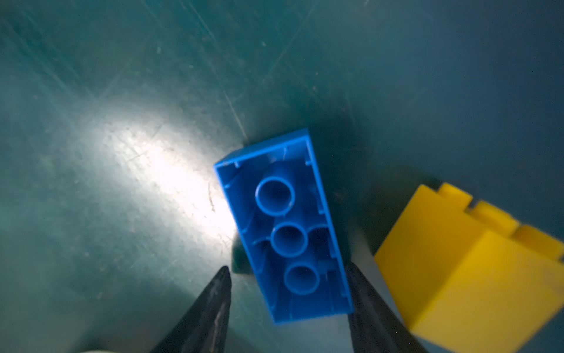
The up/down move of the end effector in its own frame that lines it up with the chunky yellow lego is 1.4 inches up.
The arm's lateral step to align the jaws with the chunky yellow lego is 2.2 inches to the right.
